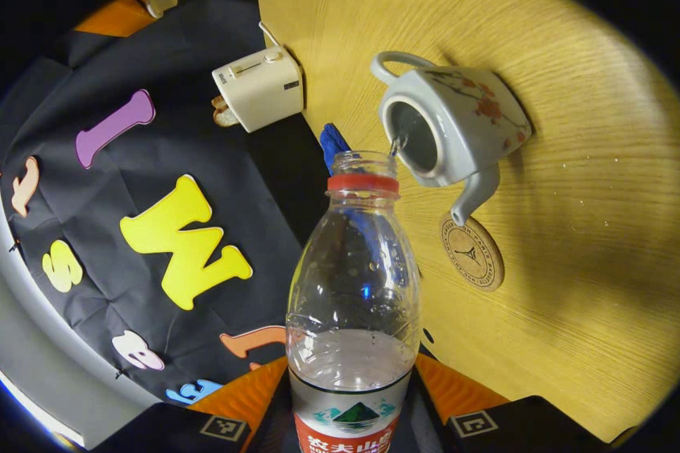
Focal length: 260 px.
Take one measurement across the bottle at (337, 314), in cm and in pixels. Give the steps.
Physical span ≈ 5.4 cm
Edge pixels: (287, 314), (420, 314)
Span in pixels = 420 − 287 = 133 px
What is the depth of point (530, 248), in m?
0.17
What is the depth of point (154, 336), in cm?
62.3
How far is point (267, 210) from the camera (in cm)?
58.5
